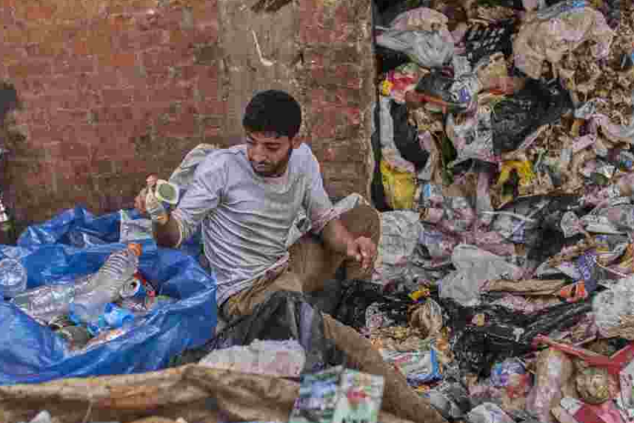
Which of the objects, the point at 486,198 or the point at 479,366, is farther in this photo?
the point at 486,198

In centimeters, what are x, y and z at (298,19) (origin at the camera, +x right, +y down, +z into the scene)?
(-10, -100, 356)

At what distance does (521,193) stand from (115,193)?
95.5 inches

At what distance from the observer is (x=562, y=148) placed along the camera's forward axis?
3.94 m

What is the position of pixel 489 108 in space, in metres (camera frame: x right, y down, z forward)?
(1.01, -0.60, 3.98)

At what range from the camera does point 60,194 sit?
4.23m

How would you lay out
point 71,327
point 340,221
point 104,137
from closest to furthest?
point 71,327 → point 340,221 → point 104,137

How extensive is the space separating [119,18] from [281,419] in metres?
2.69

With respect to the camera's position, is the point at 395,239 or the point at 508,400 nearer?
the point at 508,400

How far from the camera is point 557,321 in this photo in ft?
10.4

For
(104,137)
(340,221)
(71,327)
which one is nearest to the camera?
(71,327)

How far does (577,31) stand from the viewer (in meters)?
3.94

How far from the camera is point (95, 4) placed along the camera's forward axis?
3.76 m

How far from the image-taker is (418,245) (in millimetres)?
4076

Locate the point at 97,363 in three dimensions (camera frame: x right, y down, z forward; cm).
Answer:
(-81, 56, 247)

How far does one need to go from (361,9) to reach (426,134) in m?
0.92

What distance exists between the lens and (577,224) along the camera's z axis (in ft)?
12.4

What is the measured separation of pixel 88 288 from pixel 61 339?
0.37 meters

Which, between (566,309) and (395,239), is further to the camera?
(395,239)

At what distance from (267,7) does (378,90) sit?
35.4 inches

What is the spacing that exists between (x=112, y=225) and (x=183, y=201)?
107 cm

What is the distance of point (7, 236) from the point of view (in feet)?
14.2

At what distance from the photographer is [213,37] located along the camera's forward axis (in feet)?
12.0
